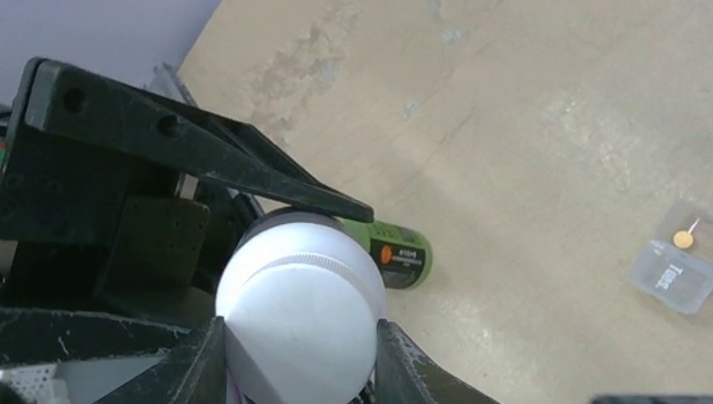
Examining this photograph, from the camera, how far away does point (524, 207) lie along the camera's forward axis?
434 millimetres

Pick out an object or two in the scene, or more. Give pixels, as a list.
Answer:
- clear plastic container [693, 265]

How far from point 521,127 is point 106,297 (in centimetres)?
32.9

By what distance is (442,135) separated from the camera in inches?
19.12

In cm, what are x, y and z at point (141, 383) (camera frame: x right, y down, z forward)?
(-3.5, 2.9, 9.3)

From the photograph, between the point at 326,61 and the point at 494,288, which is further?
the point at 326,61

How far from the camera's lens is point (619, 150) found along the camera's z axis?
40.0 centimetres

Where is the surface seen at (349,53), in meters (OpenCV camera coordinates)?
(-0.008, -0.145, 0.566)

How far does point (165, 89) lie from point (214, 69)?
0.294 ft

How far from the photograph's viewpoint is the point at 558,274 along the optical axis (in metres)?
0.411

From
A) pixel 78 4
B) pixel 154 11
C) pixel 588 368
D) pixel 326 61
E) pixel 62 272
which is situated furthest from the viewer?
pixel 154 11

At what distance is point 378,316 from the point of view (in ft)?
0.490

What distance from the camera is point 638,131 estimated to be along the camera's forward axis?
1.295 ft

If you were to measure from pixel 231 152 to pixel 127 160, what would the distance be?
4.4cm

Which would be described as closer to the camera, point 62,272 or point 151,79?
point 62,272

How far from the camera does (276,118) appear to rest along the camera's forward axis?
616 millimetres

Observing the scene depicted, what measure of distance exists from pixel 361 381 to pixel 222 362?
2.06 inches

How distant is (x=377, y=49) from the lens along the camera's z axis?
1.788ft
